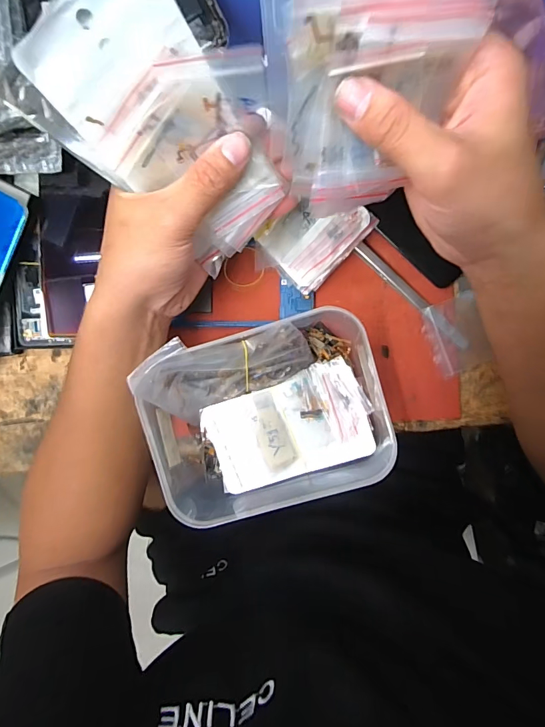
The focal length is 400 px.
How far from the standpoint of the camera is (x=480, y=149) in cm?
18.5

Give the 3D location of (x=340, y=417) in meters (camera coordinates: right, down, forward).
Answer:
(0.053, 0.042, 0.313)

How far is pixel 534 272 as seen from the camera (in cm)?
21.8

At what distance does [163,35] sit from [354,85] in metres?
0.092

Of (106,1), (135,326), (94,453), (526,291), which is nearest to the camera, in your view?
(106,1)

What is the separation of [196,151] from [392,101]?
0.112 metres

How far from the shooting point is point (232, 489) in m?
0.321

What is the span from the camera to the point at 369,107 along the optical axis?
191 millimetres

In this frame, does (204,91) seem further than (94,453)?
No

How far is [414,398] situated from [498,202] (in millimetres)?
185

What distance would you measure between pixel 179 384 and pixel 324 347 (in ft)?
0.388

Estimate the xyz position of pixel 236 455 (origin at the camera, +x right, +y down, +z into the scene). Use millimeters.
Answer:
(-28, 73, 319)

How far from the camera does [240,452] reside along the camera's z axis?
32.0 centimetres

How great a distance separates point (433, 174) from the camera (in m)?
0.189

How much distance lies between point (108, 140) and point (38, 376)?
24.0 centimetres

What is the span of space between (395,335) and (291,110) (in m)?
0.199

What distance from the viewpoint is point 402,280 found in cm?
34.0

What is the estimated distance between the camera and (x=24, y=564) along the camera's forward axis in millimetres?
311

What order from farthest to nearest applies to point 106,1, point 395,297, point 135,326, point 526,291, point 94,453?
point 395,297, point 94,453, point 135,326, point 526,291, point 106,1

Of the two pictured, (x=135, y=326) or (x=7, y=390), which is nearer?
(x=135, y=326)

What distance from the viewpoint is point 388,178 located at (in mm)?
222

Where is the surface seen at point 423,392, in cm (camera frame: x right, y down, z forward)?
(12.8, 2.5, 34.3)

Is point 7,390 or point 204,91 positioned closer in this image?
point 204,91
